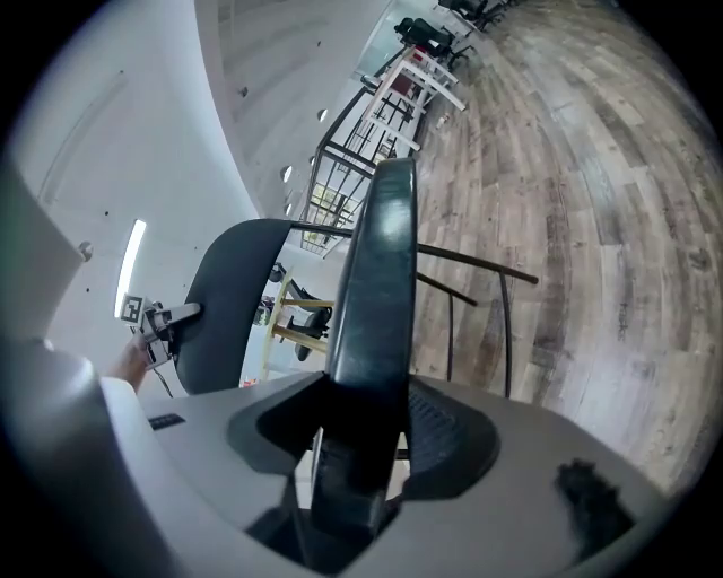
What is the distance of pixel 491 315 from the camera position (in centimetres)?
55.8

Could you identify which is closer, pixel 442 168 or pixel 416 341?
pixel 416 341

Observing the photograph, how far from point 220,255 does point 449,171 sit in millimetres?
1432

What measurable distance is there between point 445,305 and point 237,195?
13.632 ft

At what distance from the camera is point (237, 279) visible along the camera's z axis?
12.41 inches

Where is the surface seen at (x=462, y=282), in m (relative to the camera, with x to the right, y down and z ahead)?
(0.453, -0.034, 0.730)

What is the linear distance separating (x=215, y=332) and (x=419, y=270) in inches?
40.59

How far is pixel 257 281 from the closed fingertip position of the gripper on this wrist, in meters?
0.317

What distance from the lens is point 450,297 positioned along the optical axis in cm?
62.7

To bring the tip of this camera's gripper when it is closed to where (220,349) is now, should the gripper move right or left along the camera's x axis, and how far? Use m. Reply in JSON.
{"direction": "left", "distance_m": 0.296}

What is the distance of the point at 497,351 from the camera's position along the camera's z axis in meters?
0.495

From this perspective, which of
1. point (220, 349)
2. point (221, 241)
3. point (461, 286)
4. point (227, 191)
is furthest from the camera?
point (227, 191)

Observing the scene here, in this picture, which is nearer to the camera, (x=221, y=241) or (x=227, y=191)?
(x=221, y=241)

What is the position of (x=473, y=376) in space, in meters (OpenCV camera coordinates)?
(0.413, 0.330, 0.542)

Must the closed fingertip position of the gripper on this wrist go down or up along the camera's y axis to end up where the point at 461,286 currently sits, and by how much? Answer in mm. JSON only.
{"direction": "up", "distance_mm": 71}

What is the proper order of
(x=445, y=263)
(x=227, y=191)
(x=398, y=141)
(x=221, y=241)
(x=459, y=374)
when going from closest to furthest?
(x=221, y=241) → (x=459, y=374) → (x=445, y=263) → (x=398, y=141) → (x=227, y=191)

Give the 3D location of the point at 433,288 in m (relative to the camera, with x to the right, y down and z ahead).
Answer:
(0.373, -0.008, 0.897)

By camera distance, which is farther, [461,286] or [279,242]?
[461,286]

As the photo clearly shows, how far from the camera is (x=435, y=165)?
3.971 ft

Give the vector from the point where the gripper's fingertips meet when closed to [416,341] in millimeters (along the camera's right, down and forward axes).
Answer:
(283, 228, 775)

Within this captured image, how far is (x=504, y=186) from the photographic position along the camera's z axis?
605 mm

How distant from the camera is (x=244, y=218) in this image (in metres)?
4.159

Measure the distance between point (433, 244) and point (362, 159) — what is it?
1411 mm

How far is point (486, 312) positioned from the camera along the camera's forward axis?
0.583 m

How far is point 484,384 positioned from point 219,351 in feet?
2.607

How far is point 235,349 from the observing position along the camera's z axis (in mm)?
288

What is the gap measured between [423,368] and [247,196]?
13.136ft
